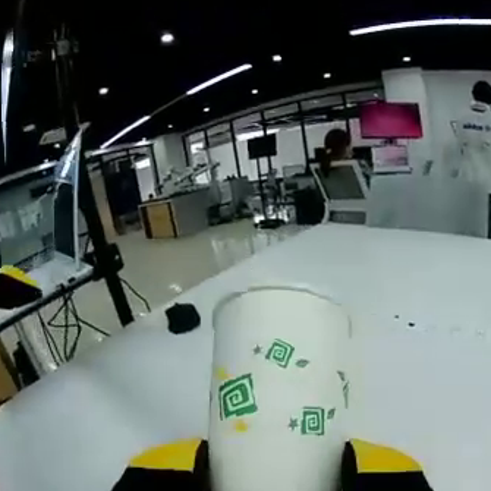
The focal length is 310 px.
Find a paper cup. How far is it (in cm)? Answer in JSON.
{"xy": [279, 389], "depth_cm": 9.9}
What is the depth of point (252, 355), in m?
0.108
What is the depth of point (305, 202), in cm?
422.7
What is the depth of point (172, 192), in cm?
500.3
